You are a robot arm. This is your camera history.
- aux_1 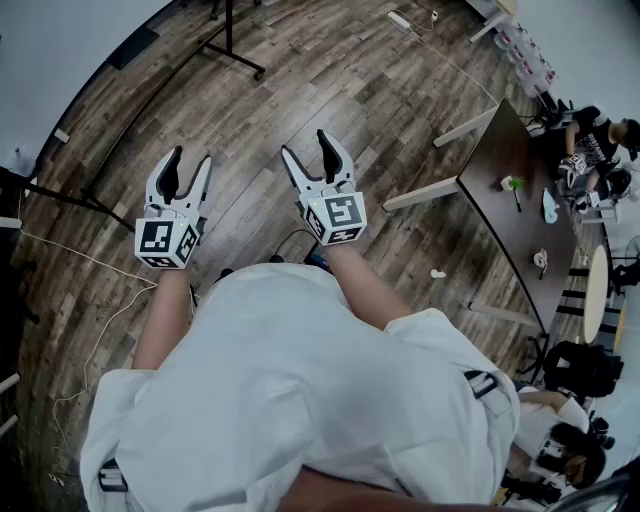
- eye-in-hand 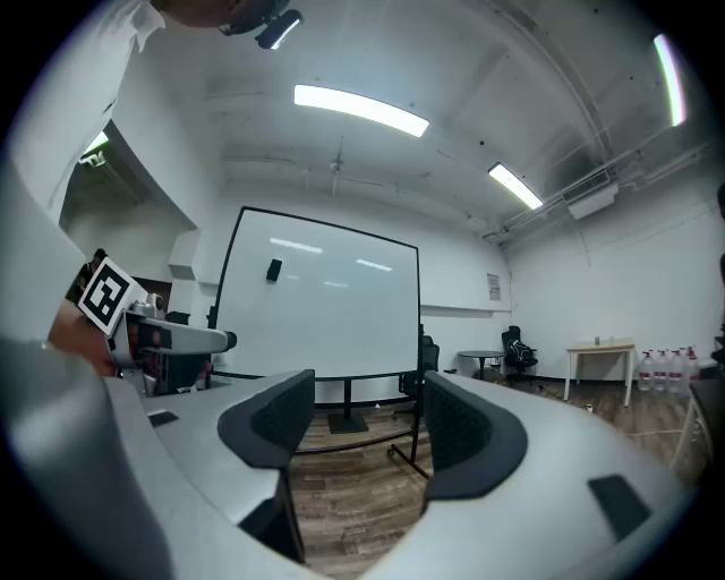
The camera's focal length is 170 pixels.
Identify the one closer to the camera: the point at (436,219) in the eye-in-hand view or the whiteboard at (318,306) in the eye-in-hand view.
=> whiteboard at (318,306) in the eye-in-hand view
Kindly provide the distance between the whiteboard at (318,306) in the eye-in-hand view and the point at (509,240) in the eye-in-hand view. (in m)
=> 4.79
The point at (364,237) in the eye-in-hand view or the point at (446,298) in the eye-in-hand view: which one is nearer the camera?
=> point at (364,237) in the eye-in-hand view
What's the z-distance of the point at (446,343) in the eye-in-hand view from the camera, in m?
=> 2.71
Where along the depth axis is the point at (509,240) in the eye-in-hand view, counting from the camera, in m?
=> 3.42
